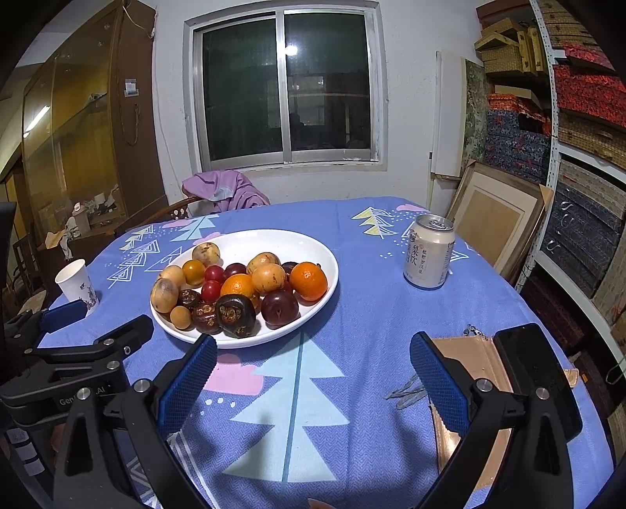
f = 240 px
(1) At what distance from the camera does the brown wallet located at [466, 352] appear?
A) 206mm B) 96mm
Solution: A)
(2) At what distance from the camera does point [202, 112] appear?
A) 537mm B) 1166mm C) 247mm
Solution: B)
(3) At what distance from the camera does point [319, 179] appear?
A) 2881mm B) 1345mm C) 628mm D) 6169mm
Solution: B)
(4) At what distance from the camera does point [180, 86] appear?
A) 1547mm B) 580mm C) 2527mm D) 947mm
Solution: D)
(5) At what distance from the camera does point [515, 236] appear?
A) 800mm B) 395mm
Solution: A)
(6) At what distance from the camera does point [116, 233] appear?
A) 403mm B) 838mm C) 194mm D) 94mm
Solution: B)
